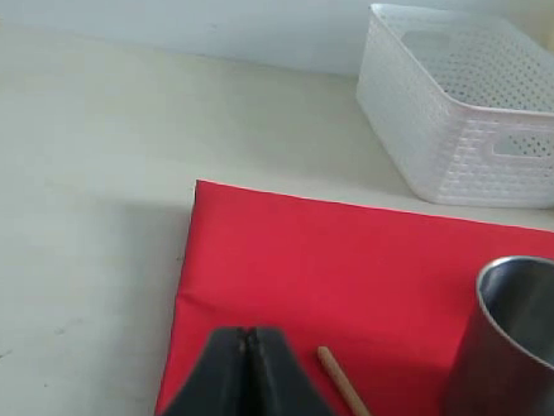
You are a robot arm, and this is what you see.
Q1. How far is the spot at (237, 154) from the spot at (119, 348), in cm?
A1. 22.2 centimeters

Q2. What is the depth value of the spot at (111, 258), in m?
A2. 0.384 meters

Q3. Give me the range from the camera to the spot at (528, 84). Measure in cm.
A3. 57.6 centimeters

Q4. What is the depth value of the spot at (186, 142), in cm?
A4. 51.3 centimeters

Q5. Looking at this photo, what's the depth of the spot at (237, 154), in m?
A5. 0.510 meters

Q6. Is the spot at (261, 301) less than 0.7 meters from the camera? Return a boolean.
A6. true

